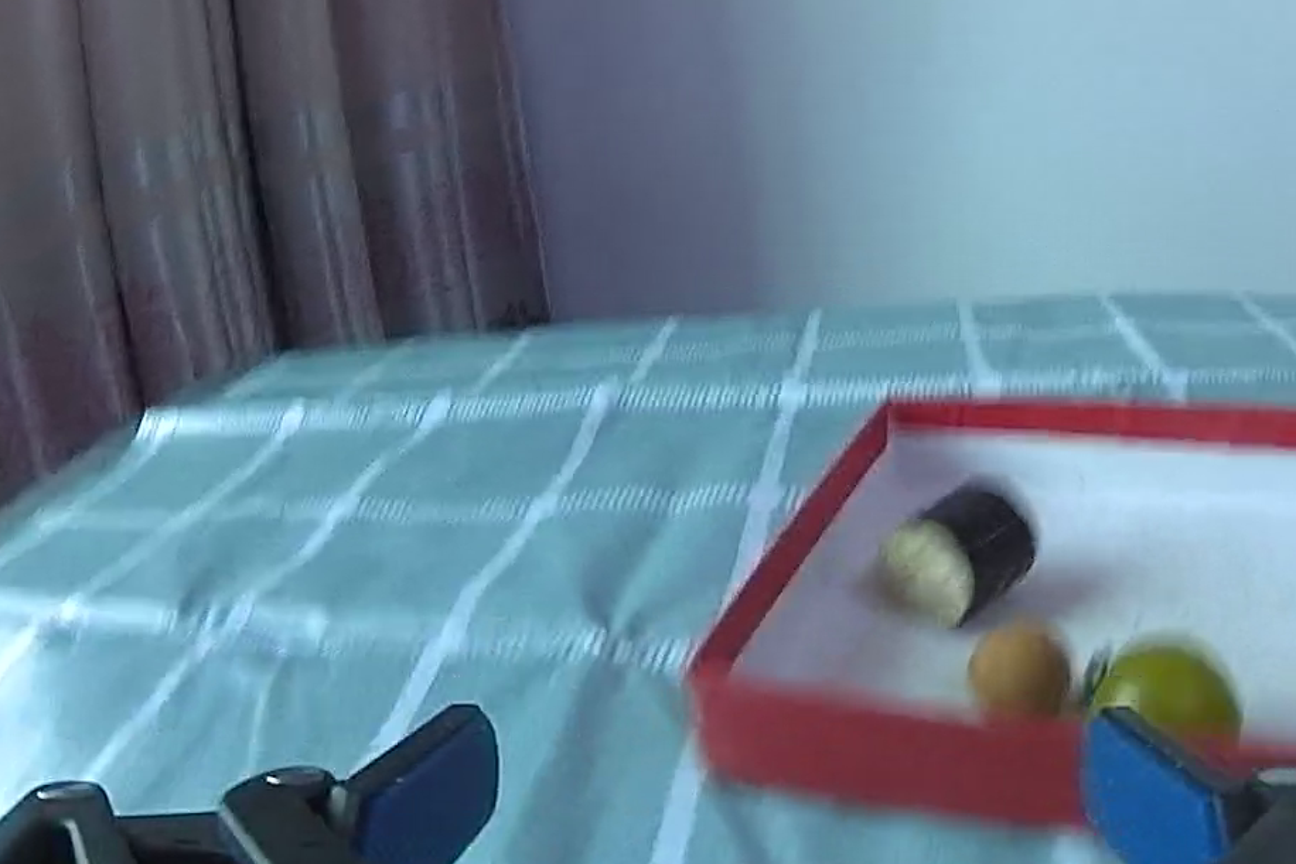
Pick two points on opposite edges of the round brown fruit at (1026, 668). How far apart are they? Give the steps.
True size ≈ 2.6 cm
Edge pixels: (968, 668), (1071, 668)
Size in the image = 1071 − 968 = 103 px
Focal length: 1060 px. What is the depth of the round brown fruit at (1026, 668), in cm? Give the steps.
Depth = focal length × true size ÷ size in the image = 1060 × 2.6 ÷ 103 = 26.8 cm
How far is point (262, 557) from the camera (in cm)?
38.2
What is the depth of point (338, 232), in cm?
97.9
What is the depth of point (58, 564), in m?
0.390
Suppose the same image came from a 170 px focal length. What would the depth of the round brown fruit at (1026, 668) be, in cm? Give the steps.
Depth = focal length × true size ÷ size in the image = 170 × 2.6 ÷ 103 = 4.3 cm
